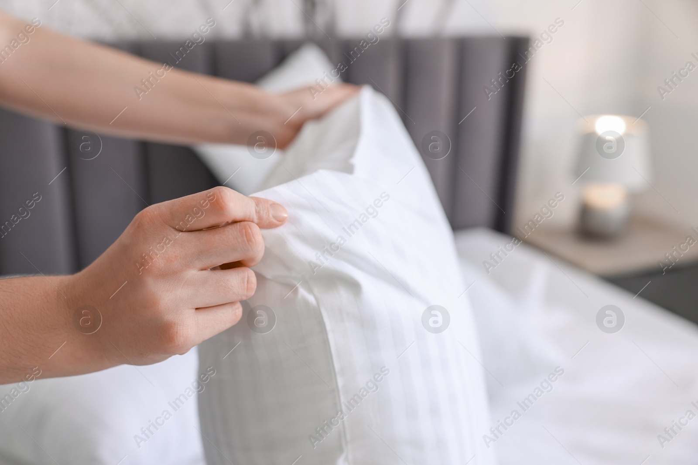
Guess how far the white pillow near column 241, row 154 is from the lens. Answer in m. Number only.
1.6

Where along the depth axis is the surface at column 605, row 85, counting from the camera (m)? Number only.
2.3

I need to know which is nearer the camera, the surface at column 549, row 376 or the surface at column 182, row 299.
surface at column 182, row 299

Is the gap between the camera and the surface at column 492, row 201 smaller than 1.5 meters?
Nope.

